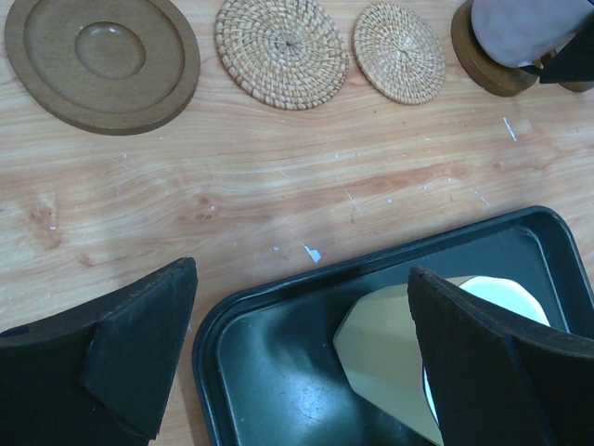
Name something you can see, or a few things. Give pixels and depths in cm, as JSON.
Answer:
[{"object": "white cup", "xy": [399, 363], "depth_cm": 16.4}]

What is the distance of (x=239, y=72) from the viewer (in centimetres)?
26.1

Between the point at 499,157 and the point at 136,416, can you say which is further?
the point at 499,157

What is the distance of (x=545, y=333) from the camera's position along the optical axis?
8.1 cm

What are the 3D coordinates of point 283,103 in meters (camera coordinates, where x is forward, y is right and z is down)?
(0.270, -0.014, -0.091)

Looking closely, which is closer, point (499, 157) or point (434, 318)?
point (434, 318)

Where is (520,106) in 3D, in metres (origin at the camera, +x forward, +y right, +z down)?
(0.373, 0.226, -0.125)

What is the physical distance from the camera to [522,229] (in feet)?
1.112

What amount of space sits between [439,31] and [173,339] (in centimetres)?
36.8

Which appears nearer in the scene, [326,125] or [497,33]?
[326,125]

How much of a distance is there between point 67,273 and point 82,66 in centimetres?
12.7

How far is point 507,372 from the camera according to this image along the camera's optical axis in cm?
7.6

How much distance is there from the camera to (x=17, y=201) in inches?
7.98

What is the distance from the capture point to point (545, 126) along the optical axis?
381 mm

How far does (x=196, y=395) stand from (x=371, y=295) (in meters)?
0.123

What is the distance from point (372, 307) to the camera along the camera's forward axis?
209 millimetres

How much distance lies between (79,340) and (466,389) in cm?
9.3

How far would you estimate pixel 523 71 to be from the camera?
1.194 ft
